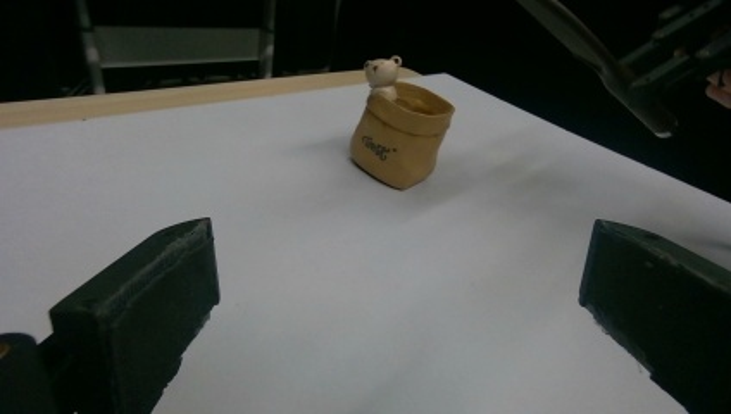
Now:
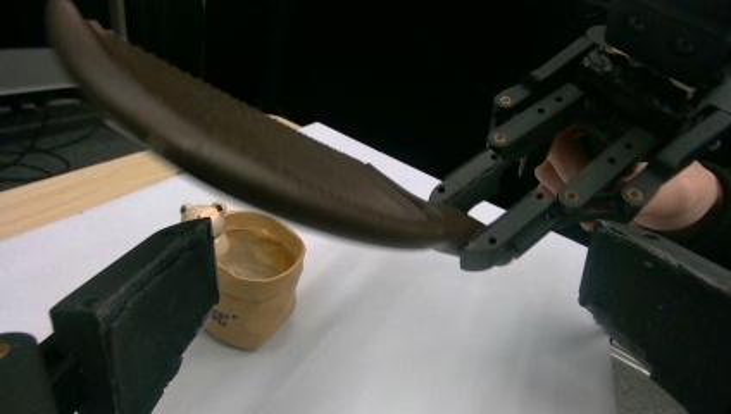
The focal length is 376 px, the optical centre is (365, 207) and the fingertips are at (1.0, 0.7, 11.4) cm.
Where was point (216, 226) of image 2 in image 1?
[389, 76]
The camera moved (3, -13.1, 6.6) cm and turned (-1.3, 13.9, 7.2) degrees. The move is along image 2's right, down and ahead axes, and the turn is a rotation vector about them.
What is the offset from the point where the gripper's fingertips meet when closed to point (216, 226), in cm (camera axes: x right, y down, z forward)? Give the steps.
Same point in image 1: (389, 76)
Lens distortion: small
With the camera's turn undone = (389, 76) rotated by (1.3, -13.9, -7.2) degrees = (279, 67)
Disparity in y = 67 - 226 = -159 px
Pixels from centre = 67 - 207 = -140 px
Depth = (focal length * move down - pixels from centre * move ahead) / disparity = (376 * (-13.1) - (-140) * 6.6) / (-159) = (-4925.6 - (-924)) / (-159) = -4001.6 / (-159) = 25.2 cm
Right of the camera = (x - centre x) * depth / focal length = (216 - 365) * 25.2 / 376 = -10.0 cm
Down from the camera = (y - centre y) * depth / focal length = (226 - 207) * 25.2 / 376 = 1.3 cm
From the fingertips = (right, down, depth) - fingertips = (-10.0, 1.3, 25.2) - (1.0, 0.7, 11.4) = (-11.0, 0.6, 13.8) cm
Between the fingers? no
